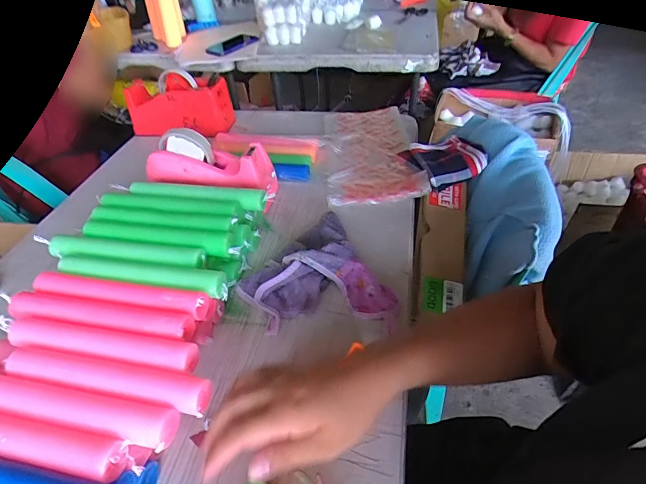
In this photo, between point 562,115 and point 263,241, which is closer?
point 263,241

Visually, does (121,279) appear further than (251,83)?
No

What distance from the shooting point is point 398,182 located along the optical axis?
593mm

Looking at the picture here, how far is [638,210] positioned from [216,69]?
1156 millimetres

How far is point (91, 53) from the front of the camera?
964 mm

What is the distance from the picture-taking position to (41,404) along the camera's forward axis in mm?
313

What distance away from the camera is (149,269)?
1.372 feet

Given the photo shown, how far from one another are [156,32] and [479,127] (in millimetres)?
1065

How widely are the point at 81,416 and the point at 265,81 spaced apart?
177.5cm

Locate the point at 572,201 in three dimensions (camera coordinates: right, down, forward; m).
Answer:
(0.920, -0.148, 1.400)

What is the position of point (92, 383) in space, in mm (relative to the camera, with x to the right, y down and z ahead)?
(-197, 121, 324)

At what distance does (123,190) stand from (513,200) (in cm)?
54.3

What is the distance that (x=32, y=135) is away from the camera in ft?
3.230

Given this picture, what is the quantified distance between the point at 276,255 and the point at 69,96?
86.9 cm

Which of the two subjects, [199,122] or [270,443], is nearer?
[270,443]

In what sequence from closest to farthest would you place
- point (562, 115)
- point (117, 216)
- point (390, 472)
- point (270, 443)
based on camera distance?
point (270, 443) → point (390, 472) → point (117, 216) → point (562, 115)

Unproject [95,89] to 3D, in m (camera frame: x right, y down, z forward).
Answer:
(-0.606, -0.405, 1.009)

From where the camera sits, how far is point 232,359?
0.410 m

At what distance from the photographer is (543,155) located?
109.3cm

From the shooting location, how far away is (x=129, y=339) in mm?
350

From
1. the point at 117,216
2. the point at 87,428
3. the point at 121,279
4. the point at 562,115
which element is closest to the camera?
the point at 87,428

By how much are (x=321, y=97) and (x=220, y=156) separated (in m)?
1.661

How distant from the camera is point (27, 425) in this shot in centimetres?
30.1
